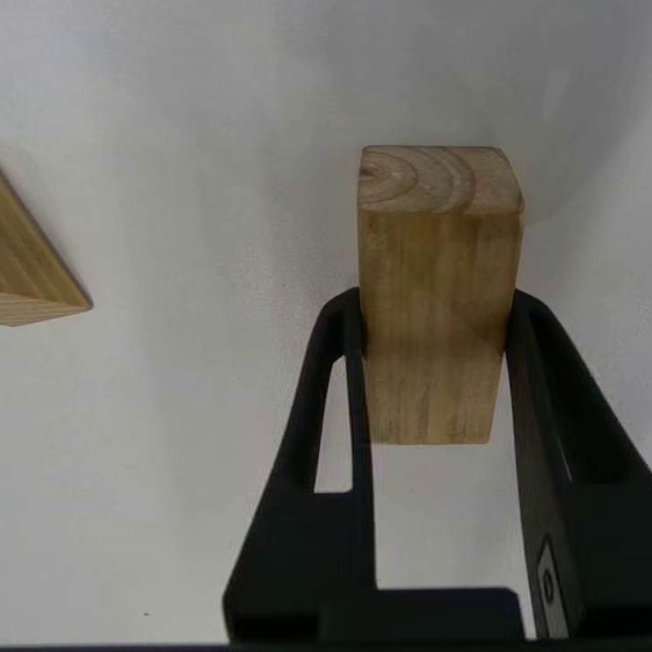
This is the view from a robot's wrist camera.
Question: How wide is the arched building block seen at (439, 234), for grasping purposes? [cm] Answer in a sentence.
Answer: In reality, the arched building block seen at (439, 234) is 2.8 centimetres wide.

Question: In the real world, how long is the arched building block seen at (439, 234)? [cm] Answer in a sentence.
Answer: Measured end to end, the arched building block seen at (439, 234) is approximately 6.4 centimetres.

